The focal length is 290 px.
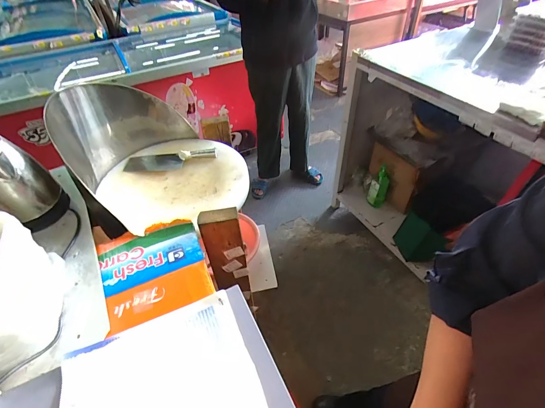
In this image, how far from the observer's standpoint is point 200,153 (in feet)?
3.420

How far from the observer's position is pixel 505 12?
146.5 centimetres

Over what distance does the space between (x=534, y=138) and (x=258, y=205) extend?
1478 mm

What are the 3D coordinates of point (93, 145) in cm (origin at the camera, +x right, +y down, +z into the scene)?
(-57.7, -19.0, 94.9)

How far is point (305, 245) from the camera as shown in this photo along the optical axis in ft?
5.615

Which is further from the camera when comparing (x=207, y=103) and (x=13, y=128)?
(x=207, y=103)

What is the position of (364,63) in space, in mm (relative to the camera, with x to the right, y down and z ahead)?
(384, -589, 1233)

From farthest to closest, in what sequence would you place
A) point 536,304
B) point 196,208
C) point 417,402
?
point 196,208 → point 417,402 → point 536,304

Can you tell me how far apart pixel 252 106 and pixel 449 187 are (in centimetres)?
131.1

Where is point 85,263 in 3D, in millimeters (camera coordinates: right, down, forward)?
(-439, 140, 689)

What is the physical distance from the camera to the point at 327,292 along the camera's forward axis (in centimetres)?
151.8

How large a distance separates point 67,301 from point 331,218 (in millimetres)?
1458

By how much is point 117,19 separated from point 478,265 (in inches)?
107.25

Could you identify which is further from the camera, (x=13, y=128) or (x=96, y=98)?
(x=13, y=128)

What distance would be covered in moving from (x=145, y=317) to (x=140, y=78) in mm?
1477

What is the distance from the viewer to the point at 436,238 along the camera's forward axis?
127.3 centimetres

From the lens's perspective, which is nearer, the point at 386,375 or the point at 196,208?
the point at 196,208

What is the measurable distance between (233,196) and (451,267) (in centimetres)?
66.0

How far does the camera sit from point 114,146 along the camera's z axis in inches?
40.36

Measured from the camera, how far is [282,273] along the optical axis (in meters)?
1.565

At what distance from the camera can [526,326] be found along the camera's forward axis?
200 mm

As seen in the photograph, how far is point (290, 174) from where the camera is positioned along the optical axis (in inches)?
83.97

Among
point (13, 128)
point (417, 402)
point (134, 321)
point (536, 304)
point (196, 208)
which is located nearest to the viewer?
point (536, 304)
